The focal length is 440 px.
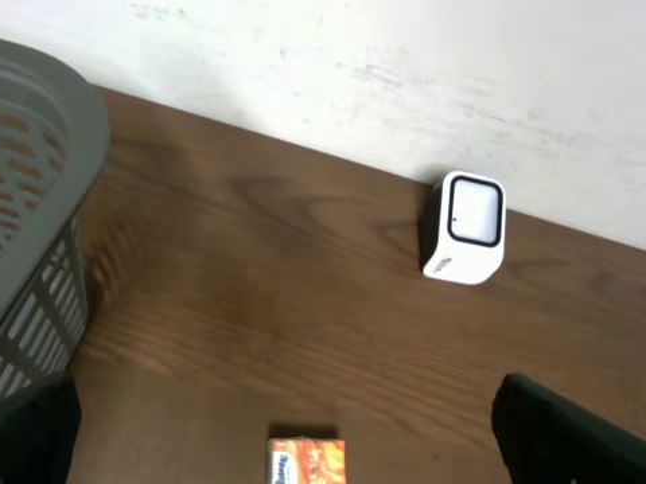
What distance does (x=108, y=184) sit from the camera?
20.20 inches

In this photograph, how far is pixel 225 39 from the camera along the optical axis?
508 mm

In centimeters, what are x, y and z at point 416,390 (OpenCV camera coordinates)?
(10.4, 16.7, 50.2)

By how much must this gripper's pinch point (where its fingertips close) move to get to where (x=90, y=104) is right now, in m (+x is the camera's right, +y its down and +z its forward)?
(-0.121, -0.111, 0.139)

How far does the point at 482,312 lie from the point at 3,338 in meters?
0.521

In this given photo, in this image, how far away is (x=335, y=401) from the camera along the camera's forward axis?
1.540ft

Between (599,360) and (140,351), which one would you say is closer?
(140,351)

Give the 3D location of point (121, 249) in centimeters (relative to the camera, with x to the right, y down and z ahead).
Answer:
(-22.9, 0.8, 47.9)

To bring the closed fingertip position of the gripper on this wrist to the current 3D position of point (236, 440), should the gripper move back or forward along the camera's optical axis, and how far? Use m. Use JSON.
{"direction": "forward", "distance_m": 0.326}

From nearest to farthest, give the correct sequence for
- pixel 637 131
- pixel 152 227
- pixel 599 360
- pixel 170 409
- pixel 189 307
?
pixel 170 409 → pixel 189 307 → pixel 152 227 → pixel 637 131 → pixel 599 360

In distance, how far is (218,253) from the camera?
1.681 ft

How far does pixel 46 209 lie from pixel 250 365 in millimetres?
305

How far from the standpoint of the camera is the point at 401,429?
18.73 inches

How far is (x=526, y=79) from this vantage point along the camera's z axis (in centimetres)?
50.6

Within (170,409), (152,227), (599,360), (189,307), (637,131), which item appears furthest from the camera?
(599,360)

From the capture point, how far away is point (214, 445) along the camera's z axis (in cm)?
41.3

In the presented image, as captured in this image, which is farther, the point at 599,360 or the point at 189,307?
the point at 599,360

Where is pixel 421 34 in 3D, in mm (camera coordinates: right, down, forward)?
(104, -222, 476)

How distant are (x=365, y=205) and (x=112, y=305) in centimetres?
34.8

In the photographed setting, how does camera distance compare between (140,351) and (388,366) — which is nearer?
(140,351)

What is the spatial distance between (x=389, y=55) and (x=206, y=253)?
1.012 ft

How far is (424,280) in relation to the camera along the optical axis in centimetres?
57.9

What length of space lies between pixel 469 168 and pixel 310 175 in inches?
8.79

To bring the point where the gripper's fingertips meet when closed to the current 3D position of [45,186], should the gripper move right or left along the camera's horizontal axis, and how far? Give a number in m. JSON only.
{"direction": "left", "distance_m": 0.196}

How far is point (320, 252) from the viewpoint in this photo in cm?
55.5

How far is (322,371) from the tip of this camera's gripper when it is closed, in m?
0.401

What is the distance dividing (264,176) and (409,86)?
21.4 cm
